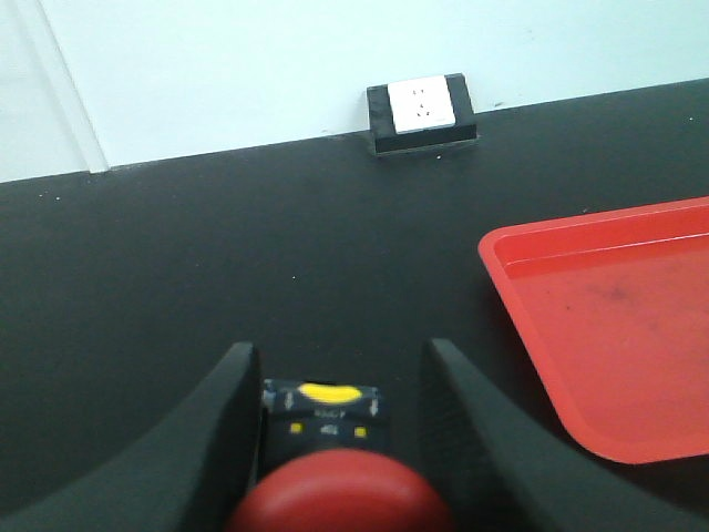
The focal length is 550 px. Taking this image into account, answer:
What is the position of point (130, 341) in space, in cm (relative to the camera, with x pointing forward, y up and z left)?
(53.4, -9.7, 20.9)

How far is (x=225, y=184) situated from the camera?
0.782m

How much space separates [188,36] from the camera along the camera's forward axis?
2.558ft

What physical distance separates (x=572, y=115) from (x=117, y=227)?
0.665 m

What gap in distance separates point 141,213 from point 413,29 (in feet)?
1.527

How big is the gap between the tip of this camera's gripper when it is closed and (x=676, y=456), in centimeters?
31.0

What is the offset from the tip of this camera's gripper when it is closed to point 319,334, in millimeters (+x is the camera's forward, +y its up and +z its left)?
(386, -55, 23)

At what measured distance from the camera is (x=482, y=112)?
867 mm

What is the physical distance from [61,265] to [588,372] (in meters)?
0.588

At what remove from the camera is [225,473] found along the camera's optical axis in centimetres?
8.7

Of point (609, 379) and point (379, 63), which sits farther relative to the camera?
point (379, 63)

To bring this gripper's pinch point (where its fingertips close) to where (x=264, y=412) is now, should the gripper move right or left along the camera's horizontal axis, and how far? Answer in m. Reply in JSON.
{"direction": "left", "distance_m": 0.018}

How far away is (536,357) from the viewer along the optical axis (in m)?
0.408

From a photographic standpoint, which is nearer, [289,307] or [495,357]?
[495,357]

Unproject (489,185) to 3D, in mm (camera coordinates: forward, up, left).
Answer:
(683, 71, -182)

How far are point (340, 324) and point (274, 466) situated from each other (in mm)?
419

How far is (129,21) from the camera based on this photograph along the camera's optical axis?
764 mm

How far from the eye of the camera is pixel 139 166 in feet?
2.862

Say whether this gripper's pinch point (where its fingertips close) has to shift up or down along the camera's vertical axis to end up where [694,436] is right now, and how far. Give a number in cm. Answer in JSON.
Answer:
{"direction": "down", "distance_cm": 9.1}

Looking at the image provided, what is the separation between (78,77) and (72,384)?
0.502 metres

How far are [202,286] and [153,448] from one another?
0.531 metres

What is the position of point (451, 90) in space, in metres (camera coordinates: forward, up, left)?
(0.806, 0.225, -0.158)

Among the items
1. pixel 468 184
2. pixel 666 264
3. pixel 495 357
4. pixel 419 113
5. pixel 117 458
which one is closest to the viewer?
pixel 117 458

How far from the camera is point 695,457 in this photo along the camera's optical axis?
36.3cm

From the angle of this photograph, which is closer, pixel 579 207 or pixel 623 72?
pixel 579 207

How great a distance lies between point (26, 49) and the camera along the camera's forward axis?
77.5cm

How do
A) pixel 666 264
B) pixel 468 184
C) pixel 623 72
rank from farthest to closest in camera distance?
pixel 623 72 > pixel 468 184 > pixel 666 264
